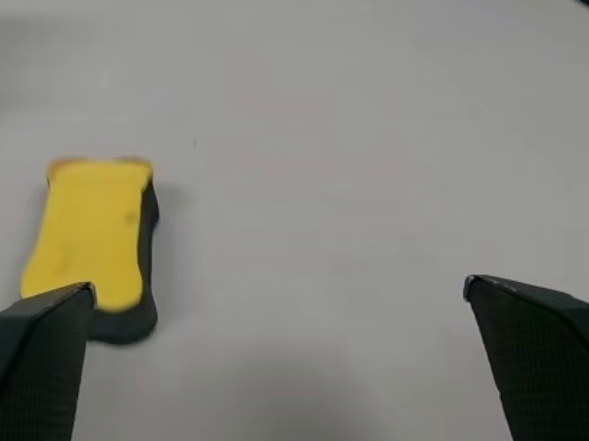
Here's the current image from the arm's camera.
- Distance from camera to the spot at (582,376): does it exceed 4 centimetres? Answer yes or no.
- yes
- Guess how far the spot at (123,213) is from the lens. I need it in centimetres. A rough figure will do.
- 18 centimetres
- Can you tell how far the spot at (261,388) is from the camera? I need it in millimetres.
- 150 millimetres
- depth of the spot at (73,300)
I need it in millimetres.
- 88 millimetres
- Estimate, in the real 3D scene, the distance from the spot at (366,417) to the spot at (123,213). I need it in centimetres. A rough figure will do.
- 9 centimetres
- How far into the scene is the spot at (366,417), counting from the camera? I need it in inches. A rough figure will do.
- 6 inches
